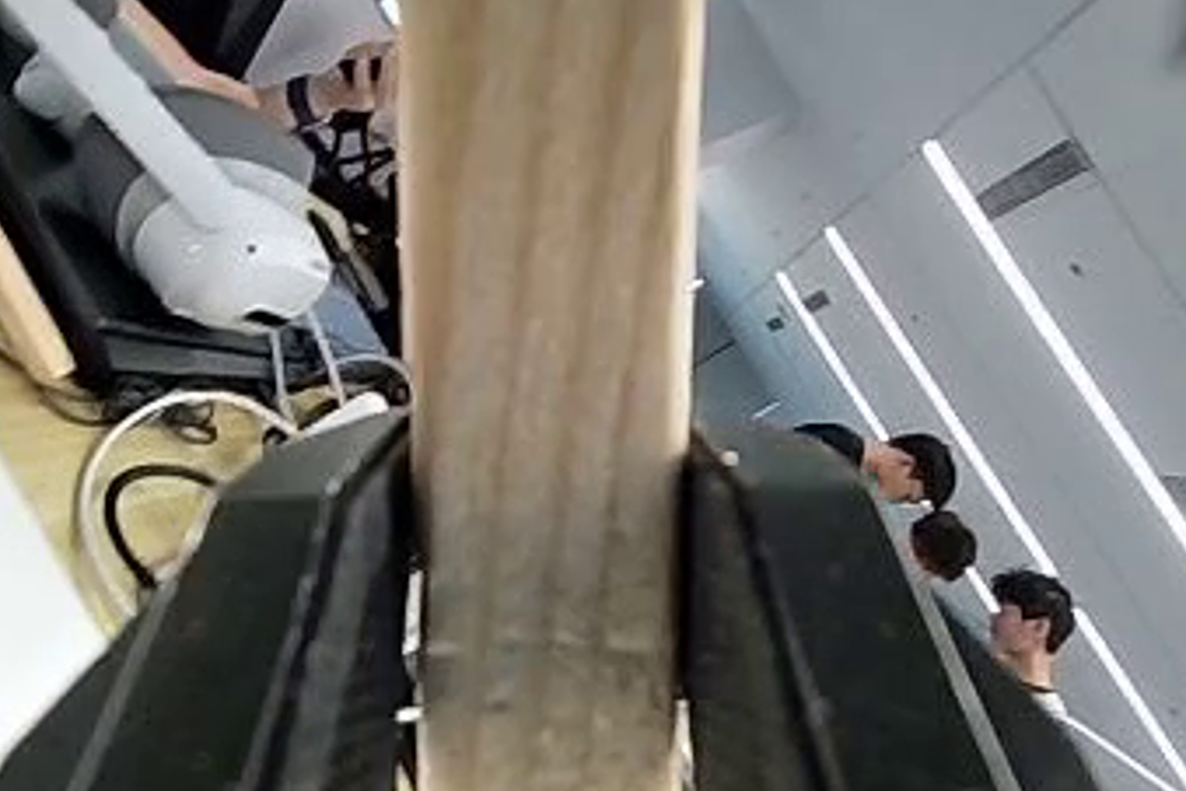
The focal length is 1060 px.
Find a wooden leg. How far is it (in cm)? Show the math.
Location: (544, 344)
Edge pixels: (414, 425), (687, 425)
Apparent size = 687 - 414 = 273 px
Actual size ~ 2.3 cm
Distance from the camera = focal length * actual size / apparent size = 1060 * 2.3 / 273 = 8.9 cm
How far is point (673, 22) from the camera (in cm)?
8.6
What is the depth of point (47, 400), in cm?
48.4
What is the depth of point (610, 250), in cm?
8.8
